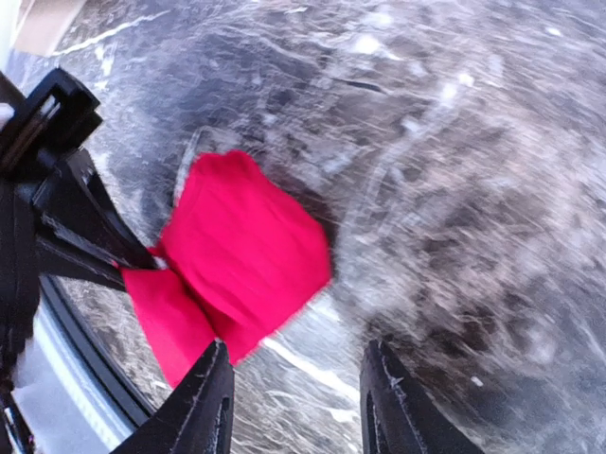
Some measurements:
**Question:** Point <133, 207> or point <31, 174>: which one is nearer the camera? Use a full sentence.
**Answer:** In the depth comparison of point <133, 207> and point <31, 174>, the closer one is point <31, 174>.

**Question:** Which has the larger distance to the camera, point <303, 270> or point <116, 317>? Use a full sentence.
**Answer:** Of the two, point <303, 270> and point <116, 317>, the farther is point <116, 317>.

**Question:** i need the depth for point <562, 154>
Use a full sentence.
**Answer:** From the lens, point <562, 154> is about 0.084 m away.

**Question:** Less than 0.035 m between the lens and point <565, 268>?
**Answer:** nope

